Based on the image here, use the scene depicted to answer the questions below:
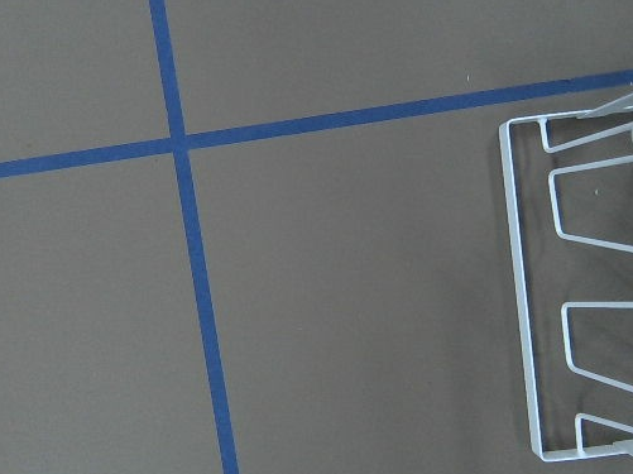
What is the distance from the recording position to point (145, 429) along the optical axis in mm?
391

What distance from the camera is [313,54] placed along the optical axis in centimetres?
39.6

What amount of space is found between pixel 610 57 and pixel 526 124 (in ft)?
0.25

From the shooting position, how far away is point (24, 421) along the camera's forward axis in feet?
1.27

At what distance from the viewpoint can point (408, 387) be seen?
0.40m

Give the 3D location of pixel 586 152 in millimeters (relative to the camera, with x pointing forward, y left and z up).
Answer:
(405, -186, 58)

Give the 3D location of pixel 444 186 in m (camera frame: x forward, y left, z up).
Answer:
(0.400, -0.087, 0.035)

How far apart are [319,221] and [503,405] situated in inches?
6.99

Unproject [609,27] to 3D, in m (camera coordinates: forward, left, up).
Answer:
(0.407, -0.204, 0.146)

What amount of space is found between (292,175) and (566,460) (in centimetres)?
26.7

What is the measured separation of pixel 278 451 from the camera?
0.40 m

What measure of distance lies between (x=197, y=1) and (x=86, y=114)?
0.11 m

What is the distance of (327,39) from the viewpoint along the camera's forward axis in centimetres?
39.7

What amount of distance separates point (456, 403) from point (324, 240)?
0.14 m

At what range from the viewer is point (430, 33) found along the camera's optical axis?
15.77 inches

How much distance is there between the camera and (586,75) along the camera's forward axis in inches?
15.99

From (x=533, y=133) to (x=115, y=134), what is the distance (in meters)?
0.28

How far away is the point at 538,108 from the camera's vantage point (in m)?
0.41
